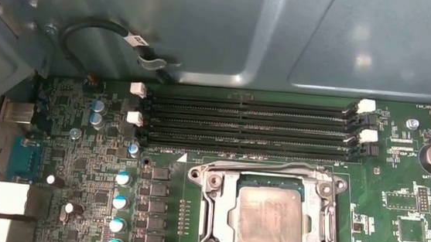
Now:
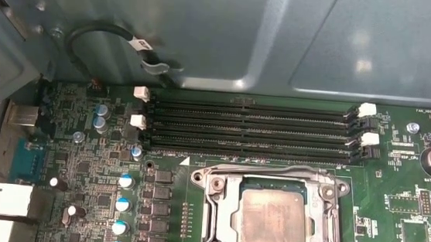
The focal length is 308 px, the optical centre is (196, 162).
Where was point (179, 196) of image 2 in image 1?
[177, 193]
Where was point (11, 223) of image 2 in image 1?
[9, 221]
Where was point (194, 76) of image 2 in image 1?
[192, 72]
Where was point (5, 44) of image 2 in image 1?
out of view
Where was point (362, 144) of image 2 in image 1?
[361, 141]
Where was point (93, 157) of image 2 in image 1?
[90, 154]
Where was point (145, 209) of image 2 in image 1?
[142, 206]
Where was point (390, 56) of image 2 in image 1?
[390, 53]
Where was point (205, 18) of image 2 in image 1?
[201, 14]
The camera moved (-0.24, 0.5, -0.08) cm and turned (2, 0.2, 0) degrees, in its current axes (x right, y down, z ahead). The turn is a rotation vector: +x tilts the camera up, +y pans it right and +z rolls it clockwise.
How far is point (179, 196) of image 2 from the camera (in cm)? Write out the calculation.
Same point in image 1: (177, 193)
Lens distortion: small
Without the rotation = (177, 193) rotated by (-2, -0.2, 0) degrees = (176, 204)
Shift in y = 204 − 196 = 8 px, too small to triangulate
Depth by eye ≈ 19.6 cm
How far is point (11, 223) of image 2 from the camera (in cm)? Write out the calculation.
Same point in image 1: (9, 221)
Lens distortion: small
Without the rotation = (9, 221) rotated by (-2, -0.2, 0) degrees = (6, 232)
Shift in y = 232 − 223 = 9 px, too small to triangulate
Depth by eye ≈ 16.2 cm
